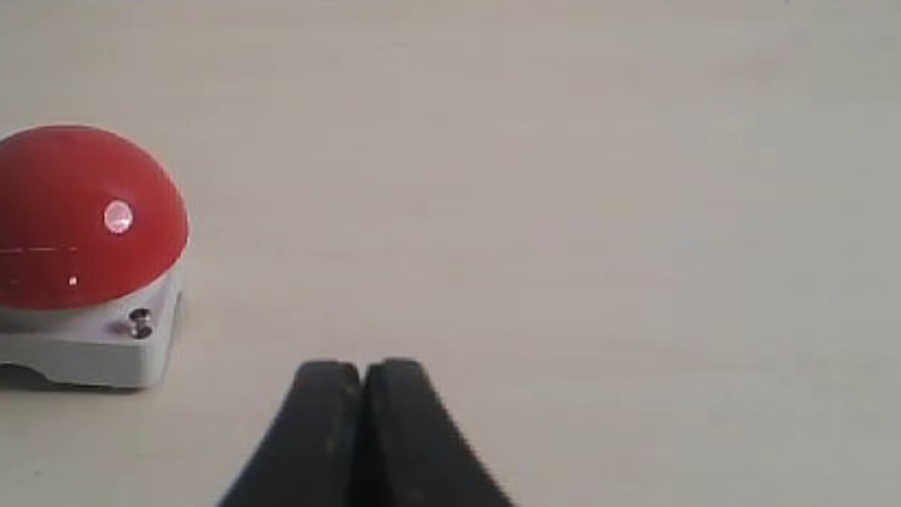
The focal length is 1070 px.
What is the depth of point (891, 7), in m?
0.71
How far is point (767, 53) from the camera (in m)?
0.64
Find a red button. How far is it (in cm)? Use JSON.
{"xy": [66, 216], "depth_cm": 35.5}
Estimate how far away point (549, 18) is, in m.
0.68
